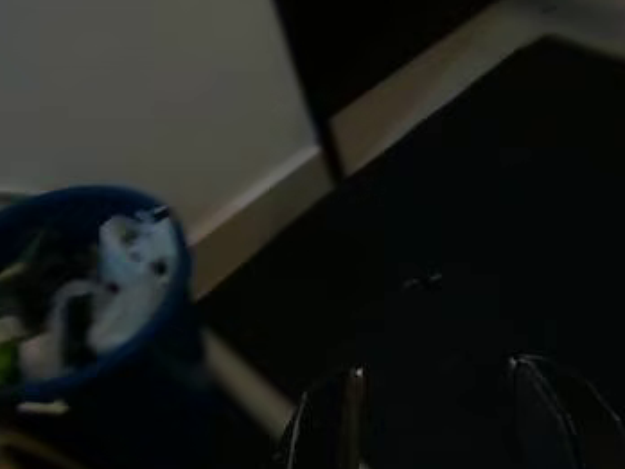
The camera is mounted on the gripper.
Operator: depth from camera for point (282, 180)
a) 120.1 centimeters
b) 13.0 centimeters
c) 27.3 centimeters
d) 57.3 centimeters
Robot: a
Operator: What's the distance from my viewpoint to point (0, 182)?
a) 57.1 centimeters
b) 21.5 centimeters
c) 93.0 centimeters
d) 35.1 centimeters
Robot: c
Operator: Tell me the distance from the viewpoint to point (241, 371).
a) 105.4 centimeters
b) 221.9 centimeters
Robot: a
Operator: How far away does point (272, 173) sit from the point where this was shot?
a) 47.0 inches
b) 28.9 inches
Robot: a
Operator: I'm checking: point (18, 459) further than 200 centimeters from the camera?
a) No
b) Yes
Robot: a
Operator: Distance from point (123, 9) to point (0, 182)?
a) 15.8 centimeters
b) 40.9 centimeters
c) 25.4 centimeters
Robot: c
